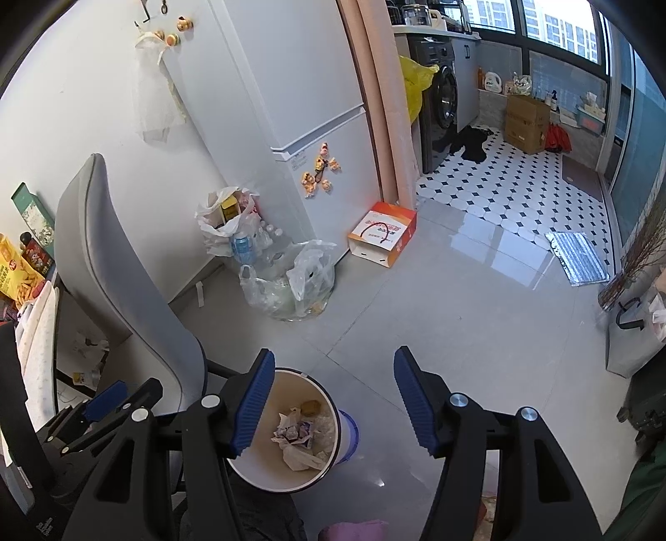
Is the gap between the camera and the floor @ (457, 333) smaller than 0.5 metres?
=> nope
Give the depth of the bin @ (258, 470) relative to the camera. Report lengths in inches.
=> ~15.8 inches
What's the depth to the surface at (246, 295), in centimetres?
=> ~90.3 centimetres
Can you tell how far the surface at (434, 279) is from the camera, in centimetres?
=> ~97.2 centimetres
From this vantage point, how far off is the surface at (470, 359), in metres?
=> ~0.752 metres
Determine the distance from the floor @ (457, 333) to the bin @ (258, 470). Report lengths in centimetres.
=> ~75.2 centimetres
